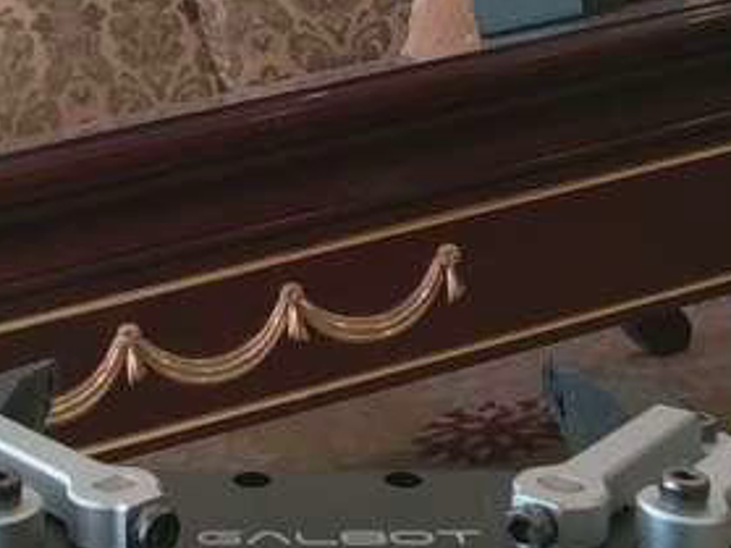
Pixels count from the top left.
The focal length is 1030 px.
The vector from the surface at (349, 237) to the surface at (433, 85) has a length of 11 cm.
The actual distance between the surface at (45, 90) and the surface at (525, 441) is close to 144 cm.
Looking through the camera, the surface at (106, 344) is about 64 cm away.
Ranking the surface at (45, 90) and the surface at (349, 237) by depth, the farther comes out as the surface at (45, 90).
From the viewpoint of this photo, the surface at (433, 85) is 64 cm away.
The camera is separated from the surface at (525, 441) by 134 cm.
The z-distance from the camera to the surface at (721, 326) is 161 cm.
